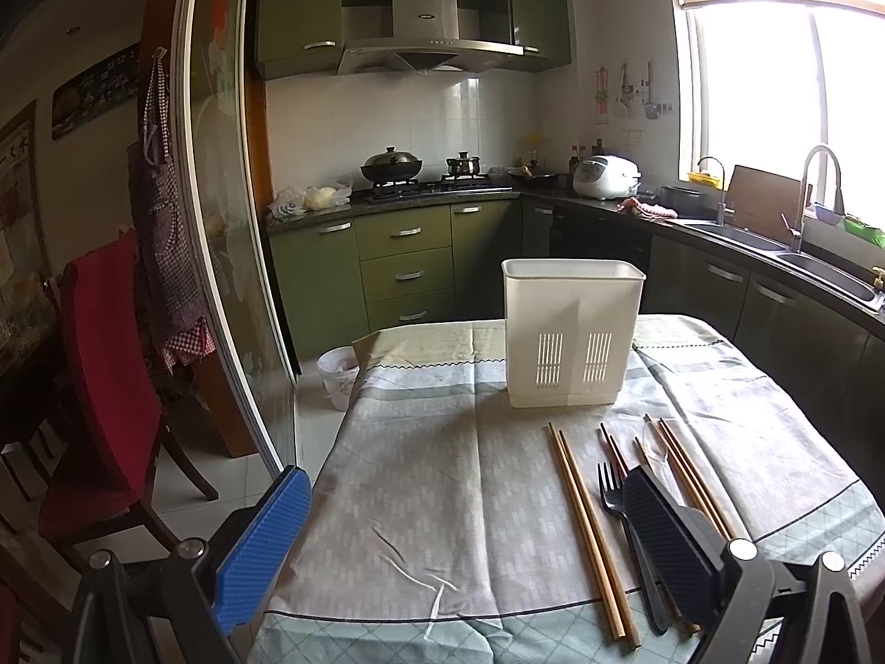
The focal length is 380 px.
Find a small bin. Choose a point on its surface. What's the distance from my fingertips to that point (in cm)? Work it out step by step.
Where the fingertips would meet: at (466, 464), depth: about 13.1 cm
Small bin: at (569, 310), depth: about 35.9 cm
Ahead = object depth - fingertip depth = 35.9 - 13.1 = 22.8 cm
Right of the fingertips: about 10.2 cm
Down from the fingertips: about -8.9 cm
Straight-line distance = sqrt(ahead^2 + right^2 + down^2) = sqrt(22.8^2 + 10.2^2 + (-8.9)^2) = 26.5 cm
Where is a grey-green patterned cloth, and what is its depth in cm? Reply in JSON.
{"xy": [433, 620], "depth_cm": 22.2}
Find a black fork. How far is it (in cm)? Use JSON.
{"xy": [610, 484], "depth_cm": 32.0}
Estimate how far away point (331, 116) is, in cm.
169.2
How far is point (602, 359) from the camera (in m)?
0.390
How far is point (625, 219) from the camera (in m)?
1.205
